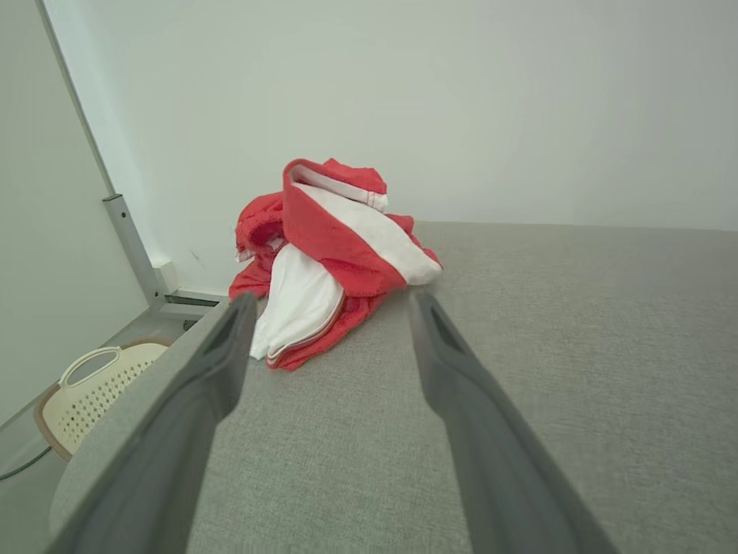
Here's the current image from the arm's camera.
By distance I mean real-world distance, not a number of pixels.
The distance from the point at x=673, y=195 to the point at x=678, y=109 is 4.9 inches.
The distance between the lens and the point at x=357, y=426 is 10.1 inches.
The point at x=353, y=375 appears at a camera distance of 11.6 inches.
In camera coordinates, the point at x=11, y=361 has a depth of 24.5 inches.
